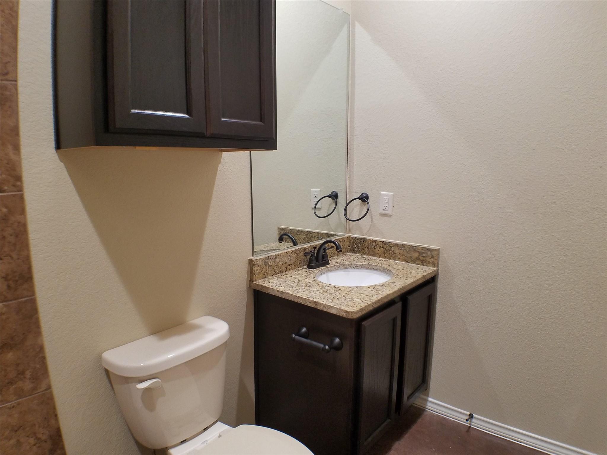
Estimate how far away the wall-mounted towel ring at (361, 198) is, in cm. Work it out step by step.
Opposite edges: (361, 192), (361, 219)
Actual size ~ 14.6 cm
Size in the image = 219 - 192 = 27 px
Focal length ~ 460 px
Distance = focal length * actual size / size in the image = 460 * 14.6 / 27 = 248.7 cm
